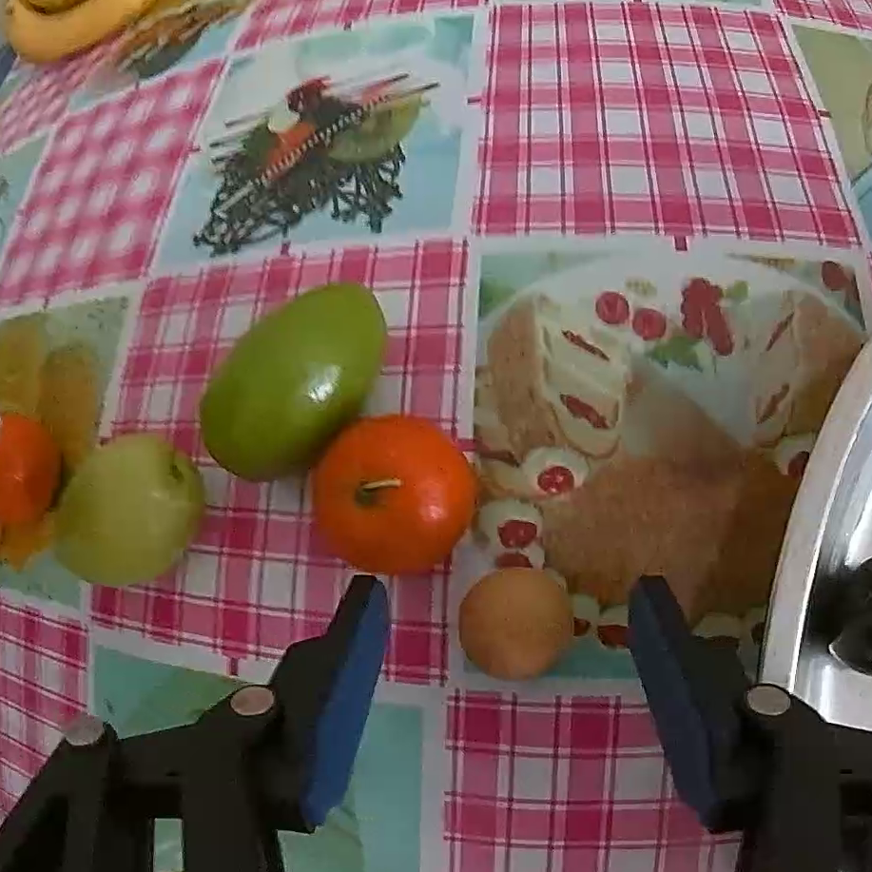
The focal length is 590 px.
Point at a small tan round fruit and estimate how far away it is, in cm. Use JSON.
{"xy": [513, 617], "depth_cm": 11.8}
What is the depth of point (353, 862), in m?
0.123
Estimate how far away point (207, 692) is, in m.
0.140
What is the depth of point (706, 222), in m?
0.157
